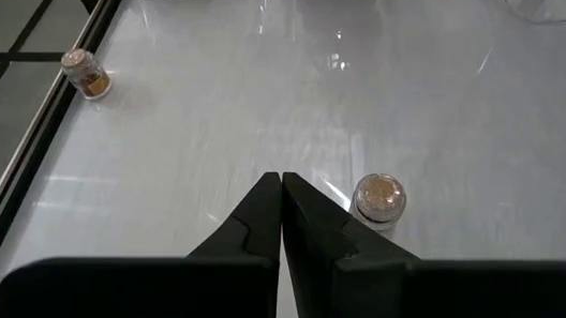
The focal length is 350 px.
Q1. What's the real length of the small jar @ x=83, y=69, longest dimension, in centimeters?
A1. 6.3cm

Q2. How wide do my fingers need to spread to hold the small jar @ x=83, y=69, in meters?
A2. 0.040m

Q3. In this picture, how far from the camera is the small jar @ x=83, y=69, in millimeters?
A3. 410mm

